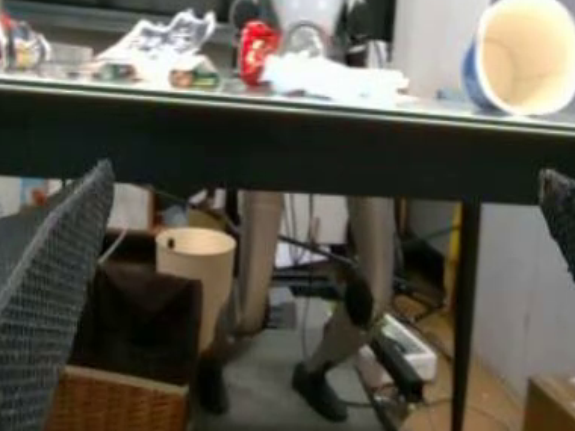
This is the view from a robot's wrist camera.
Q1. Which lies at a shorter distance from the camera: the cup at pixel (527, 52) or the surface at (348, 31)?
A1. the cup at pixel (527, 52)

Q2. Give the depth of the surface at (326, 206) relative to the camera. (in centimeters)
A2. approx. 262.9 centimeters

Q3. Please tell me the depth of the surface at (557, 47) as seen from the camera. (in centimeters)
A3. approx. 43.6 centimeters

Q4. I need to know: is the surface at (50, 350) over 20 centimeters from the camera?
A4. no

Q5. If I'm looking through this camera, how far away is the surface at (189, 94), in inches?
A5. approx. 11.9 inches

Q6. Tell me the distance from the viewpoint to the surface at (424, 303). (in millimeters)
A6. approx. 2409 millimeters

